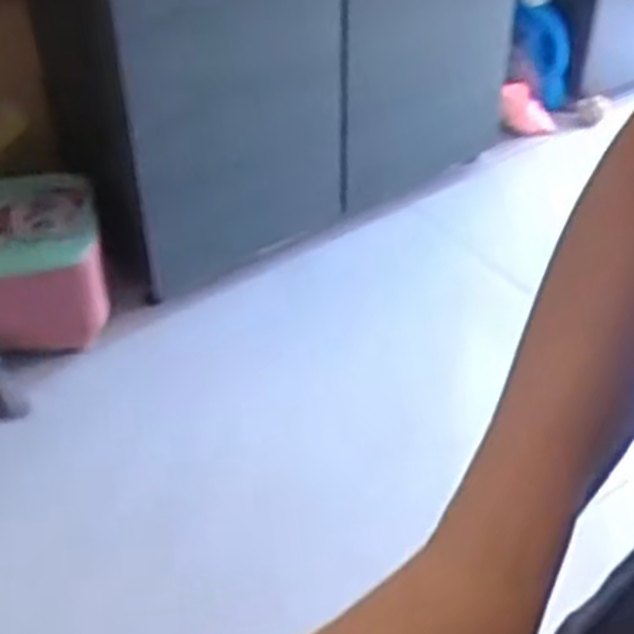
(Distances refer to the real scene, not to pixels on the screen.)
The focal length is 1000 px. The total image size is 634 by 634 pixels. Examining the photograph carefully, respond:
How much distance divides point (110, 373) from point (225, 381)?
0.196 metres

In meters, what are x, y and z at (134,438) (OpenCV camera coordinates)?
(-0.301, 0.200, 1.666)

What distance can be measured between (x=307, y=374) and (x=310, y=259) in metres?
0.204

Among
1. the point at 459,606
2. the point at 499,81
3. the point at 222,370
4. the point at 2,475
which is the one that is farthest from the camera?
the point at 499,81

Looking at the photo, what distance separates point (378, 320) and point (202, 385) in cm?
34.3

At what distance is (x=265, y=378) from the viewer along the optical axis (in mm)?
1744

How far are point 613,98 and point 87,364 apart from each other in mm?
1195

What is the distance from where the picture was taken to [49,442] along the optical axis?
5.257 feet

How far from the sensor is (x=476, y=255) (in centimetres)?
188.0

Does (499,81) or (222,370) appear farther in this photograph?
(499,81)

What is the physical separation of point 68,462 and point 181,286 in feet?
1.514

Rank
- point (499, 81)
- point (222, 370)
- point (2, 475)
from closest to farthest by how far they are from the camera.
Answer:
1. point (2, 475)
2. point (222, 370)
3. point (499, 81)

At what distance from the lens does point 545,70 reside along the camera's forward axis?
6.612ft

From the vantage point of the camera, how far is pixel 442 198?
6.078 feet

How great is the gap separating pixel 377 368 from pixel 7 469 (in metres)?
0.653

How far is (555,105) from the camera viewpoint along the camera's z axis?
6.630ft

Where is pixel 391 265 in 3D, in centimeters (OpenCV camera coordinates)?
(13.7, -9.5, 181.8)

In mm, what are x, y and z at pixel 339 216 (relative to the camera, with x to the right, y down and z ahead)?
(46, -209, 2073)

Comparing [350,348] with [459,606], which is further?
[350,348]

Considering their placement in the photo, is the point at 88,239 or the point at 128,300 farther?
the point at 128,300

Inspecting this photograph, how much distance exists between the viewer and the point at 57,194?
1665 mm

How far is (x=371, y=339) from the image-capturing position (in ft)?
5.956

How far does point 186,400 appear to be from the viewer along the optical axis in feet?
5.601
